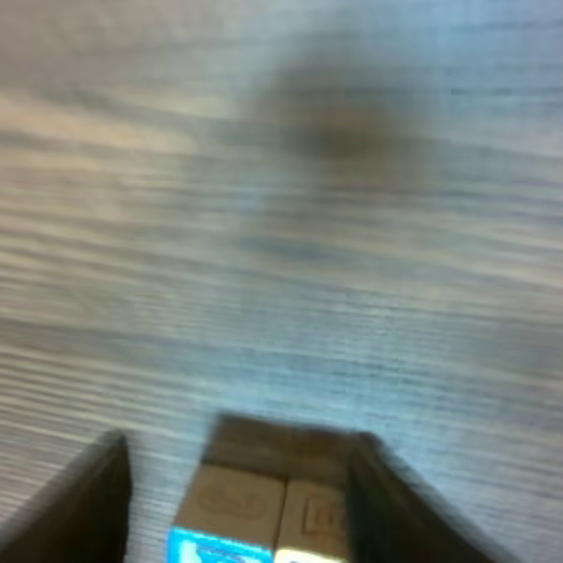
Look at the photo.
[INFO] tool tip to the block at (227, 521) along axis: 37 mm.
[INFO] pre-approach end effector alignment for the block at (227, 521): Left: 2 mm, down: 60 mm.
